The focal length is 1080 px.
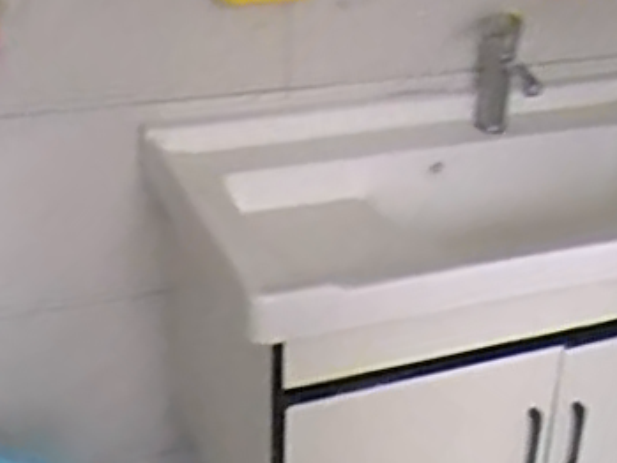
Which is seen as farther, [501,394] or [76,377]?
[76,377]

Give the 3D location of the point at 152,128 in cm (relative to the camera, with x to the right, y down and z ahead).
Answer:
(-22.2, -14.9, 156.3)

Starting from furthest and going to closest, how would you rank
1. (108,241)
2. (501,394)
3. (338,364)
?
(108,241) > (501,394) > (338,364)

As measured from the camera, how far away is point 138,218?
1.58 meters

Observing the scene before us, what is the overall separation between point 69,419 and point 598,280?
0.87 meters

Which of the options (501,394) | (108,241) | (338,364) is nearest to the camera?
(338,364)

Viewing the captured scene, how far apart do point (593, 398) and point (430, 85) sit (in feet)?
1.78

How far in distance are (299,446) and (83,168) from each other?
0.53 metres

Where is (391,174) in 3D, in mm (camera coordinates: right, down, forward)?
(128, -89, 1657)

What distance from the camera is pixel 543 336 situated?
4.222ft

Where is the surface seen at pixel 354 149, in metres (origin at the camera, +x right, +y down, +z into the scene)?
(0.070, -0.125, 1.634)

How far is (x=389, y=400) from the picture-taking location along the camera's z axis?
1.24m

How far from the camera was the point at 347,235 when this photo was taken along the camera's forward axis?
1541 millimetres

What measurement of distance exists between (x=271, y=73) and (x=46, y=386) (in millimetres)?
584

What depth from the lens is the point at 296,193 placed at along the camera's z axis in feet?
5.59

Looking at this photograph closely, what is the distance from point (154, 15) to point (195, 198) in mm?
380

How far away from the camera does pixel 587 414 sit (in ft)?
4.62

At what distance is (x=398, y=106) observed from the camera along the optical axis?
1610 mm

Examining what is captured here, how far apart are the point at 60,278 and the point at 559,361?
0.73 meters

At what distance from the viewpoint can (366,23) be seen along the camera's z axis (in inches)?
64.16

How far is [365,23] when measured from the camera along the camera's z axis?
162.5 centimetres

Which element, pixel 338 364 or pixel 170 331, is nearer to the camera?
pixel 338 364

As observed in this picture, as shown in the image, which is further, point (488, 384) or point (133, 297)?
point (133, 297)
